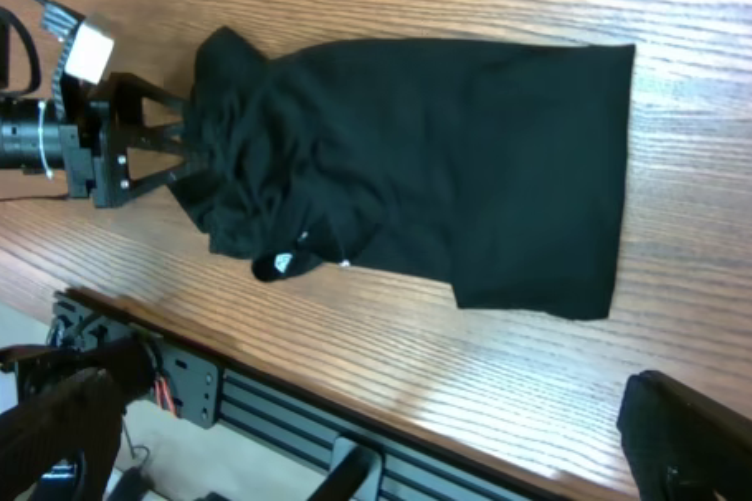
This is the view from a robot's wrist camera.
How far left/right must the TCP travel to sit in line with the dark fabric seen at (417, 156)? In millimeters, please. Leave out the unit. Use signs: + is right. +33
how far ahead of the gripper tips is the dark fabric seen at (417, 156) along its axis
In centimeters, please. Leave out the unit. 31.2
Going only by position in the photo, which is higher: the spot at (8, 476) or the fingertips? the fingertips
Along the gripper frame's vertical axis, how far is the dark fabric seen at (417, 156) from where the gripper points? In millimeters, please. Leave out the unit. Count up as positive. -67
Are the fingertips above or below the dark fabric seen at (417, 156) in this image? below
